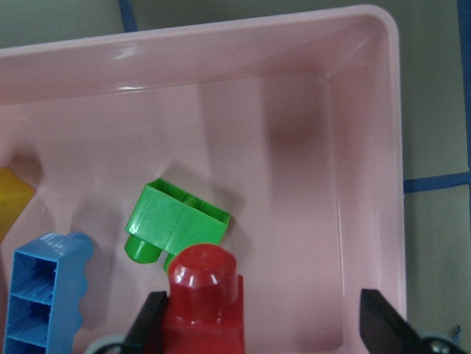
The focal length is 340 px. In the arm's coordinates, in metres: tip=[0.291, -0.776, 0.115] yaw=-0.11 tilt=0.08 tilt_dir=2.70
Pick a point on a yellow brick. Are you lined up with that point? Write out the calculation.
Yellow brick: at (17, 193)
Going straight down, the gripper lands at: (263, 242)
Error right in the picture: about -0.188 m
Error up in the picture: about 0.043 m
Picture right, in the arm's axes = (cos(yaw), sin(yaw)) = (cos(-0.11), sin(-0.11)) = (0.994, -0.110)
Picture up, in the arm's axes = (-sin(yaw), cos(yaw)) = (0.110, 0.994)
Move = error right * picture right + error up * picture up = -0.188 * (0.994, -0.110) + 0.043 * (0.110, 0.994) = (-0.182, 0.063) m
New position = tip + move = (0.291, -0.776) + (-0.182, 0.063) = (0.109, -0.713) m
Length of the move = sqrt((-0.182)^2 + 0.063^2) = 0.193 m
Lined up (within 0.02 m)? 0.193 >= 0.02, so no
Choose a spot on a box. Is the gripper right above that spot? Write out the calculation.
Box: at (268, 116)
Going straight down, the gripper lands at: (263, 242)
Error right in the picture: about 0.005 m
Error up in the picture: about 0.097 m
Picture right, in the arm's axes = (cos(yaw), sin(yaw)) = (cos(-0.11), sin(-0.11)) = (0.994, -0.110)
Picture up, in the arm's axes = (-sin(yaw), cos(yaw)) = (0.110, 0.994)
Move = error right * picture right + error up * picture up = 0.005 * (0.994, -0.110) + 0.097 * (0.110, 0.994) = (0.016, 0.096) m
New position = tip + move = (0.291, -0.776) + (0.016, 0.096) = (0.307, -0.680) m
Length of the move = sqrt(0.016^2 + 0.096^2) = 0.097 m
Lined up (within 0.02 m)? 0.097 >= 0.02, so no
